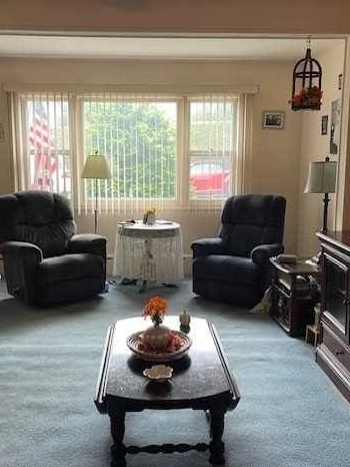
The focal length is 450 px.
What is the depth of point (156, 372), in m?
2.00
